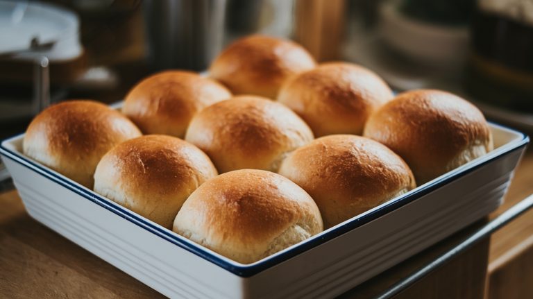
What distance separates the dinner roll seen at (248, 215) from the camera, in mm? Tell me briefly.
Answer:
Estimated at 494 mm.
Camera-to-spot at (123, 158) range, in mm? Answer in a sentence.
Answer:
The depth is 543 mm.
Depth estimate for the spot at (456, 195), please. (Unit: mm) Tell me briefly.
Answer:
561 mm or so.
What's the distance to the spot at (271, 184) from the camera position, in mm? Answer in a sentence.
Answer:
I'd estimate 514 mm.
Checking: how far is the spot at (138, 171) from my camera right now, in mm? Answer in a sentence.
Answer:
That's 534 mm.
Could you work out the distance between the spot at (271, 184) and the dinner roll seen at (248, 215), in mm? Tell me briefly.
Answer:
roughly 27 mm
